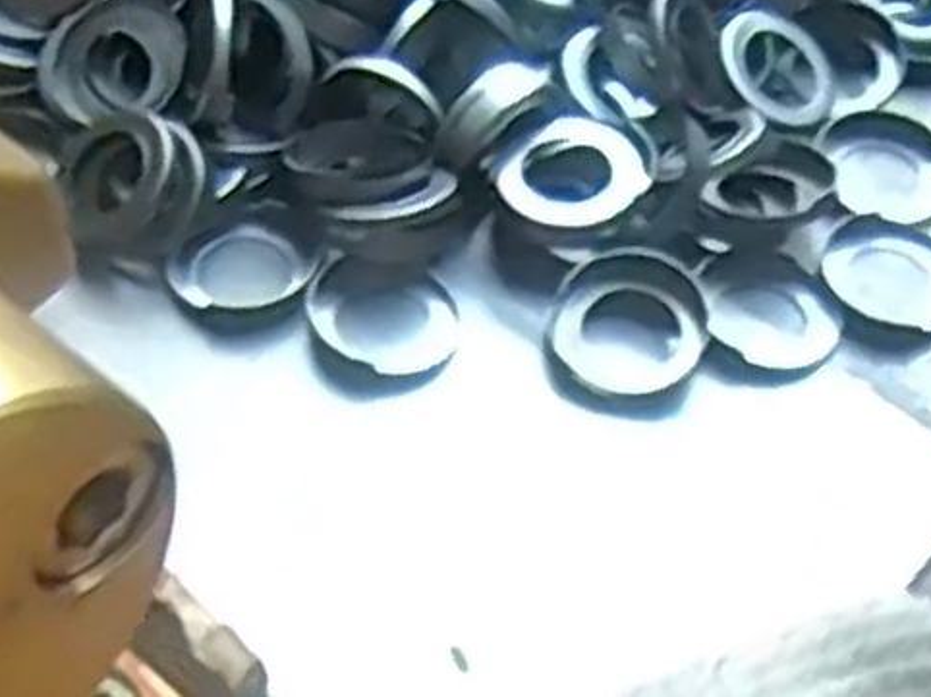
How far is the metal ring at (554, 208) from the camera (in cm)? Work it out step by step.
Edges: (492, 178), (652, 179)
Physical size ≈ 6.0 cm
Size in pixels = √((652 - 492)² + (179 - 178)²) = 160 px
Focal length ≈ 1510 px
Distance = focal length × physical size / size in pixels = 1510 × 6.0 / 160 = 56.6 cm
